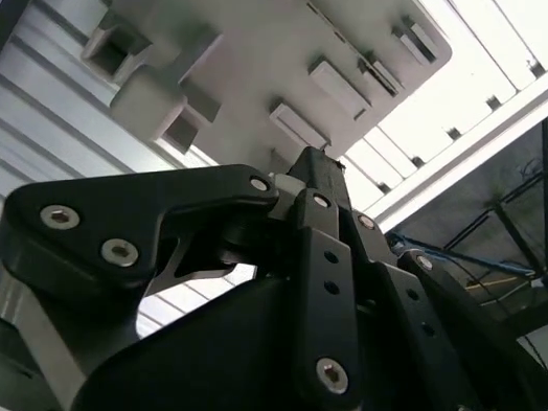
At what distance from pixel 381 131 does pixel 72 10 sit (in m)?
0.268

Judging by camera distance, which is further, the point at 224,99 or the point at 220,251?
the point at 224,99

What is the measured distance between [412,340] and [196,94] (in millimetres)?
287

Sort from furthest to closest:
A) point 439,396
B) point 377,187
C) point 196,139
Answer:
point 377,187 > point 196,139 > point 439,396

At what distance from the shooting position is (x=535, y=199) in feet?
4.305

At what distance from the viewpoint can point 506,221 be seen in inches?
51.09

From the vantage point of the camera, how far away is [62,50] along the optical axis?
0.337 meters

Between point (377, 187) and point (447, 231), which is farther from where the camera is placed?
point (447, 231)

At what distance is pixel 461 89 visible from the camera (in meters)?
0.336

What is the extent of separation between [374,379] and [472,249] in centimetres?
151.7

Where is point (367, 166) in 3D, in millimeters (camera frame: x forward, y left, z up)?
(381, -87, 36)

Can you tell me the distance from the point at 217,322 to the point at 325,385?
2.3 cm

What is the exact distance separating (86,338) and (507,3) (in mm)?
351

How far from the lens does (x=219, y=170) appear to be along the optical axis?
0.371ft

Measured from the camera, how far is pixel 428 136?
1.184 feet

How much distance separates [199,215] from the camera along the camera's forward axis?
0.100m

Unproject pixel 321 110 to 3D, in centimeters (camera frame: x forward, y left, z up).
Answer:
(34.3, -4.0, 8.0)

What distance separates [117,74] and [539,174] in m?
1.349

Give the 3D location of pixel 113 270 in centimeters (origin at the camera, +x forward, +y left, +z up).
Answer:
(7.2, 2.7, -1.1)

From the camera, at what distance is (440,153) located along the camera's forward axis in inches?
14.50

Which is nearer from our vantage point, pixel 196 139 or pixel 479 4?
pixel 479 4

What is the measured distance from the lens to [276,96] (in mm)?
340

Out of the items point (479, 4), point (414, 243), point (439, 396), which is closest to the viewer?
point (439, 396)
